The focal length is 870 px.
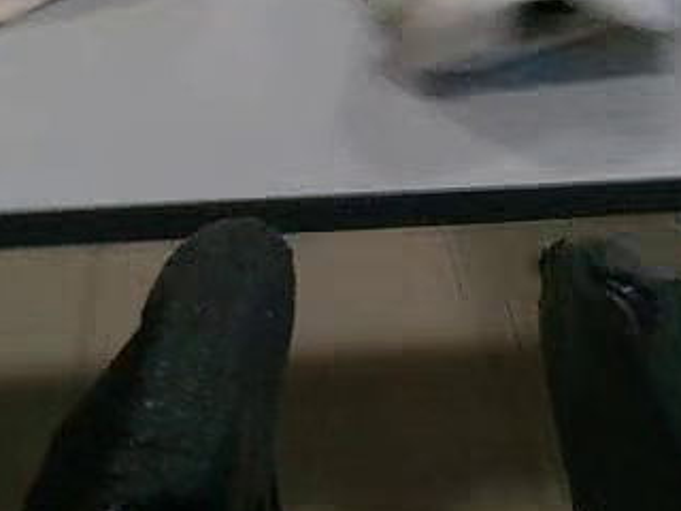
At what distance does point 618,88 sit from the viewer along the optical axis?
34.4 cm

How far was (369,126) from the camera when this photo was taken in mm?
320

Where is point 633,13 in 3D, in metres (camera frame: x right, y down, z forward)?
(0.106, -0.087, 0.309)

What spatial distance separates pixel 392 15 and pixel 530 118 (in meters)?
0.09

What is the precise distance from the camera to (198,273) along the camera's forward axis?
8.0cm

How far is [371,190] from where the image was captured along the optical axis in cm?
29.2

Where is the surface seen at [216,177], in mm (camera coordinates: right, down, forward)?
(-42, -27, 297)

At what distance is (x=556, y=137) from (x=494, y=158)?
2.9cm

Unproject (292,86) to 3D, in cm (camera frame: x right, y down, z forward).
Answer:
(-1.9, -6.7, 34.0)

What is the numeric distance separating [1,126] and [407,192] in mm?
150

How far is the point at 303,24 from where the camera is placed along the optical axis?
378 millimetres

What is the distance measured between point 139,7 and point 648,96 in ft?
0.73

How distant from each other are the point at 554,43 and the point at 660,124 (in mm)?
52

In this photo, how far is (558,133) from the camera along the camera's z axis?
1.050 feet

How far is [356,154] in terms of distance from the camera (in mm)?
307

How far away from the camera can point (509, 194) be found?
0.975 ft

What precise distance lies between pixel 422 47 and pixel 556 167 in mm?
71

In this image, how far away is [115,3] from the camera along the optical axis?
0.39 metres
